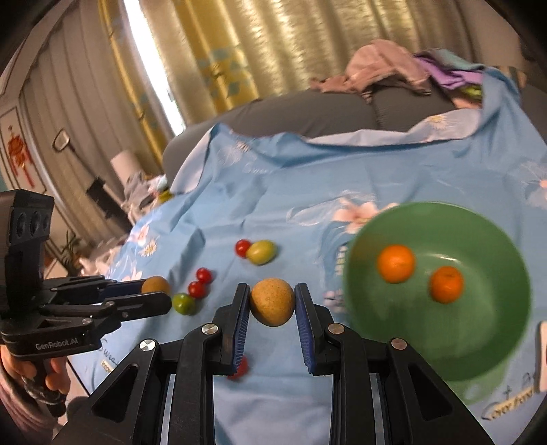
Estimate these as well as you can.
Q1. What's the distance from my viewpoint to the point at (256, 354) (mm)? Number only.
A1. 210

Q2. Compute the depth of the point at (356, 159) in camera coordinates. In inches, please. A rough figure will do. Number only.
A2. 19

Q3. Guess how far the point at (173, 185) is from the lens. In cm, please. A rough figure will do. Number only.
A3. 69

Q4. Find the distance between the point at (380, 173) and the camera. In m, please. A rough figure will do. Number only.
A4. 0.40

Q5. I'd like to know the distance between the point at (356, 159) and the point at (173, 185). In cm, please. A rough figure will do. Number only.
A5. 61

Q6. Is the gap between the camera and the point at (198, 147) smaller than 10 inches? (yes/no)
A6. No.

